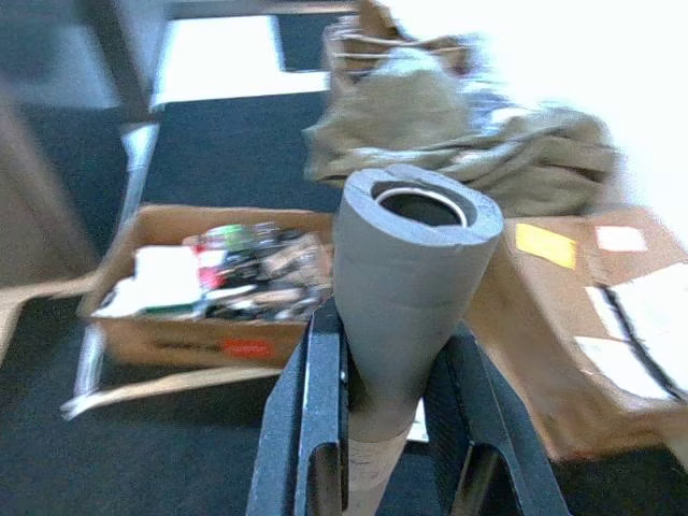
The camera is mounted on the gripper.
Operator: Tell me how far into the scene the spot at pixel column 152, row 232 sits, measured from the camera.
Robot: 104.6 cm
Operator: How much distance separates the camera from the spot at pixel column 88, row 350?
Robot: 96.7 cm
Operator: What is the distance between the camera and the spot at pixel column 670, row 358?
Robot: 67.7 cm
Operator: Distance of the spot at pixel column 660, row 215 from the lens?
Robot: 79.8 cm
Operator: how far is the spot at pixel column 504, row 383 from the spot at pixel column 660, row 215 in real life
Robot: 90.9 cm
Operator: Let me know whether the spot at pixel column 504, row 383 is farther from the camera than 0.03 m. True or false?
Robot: true
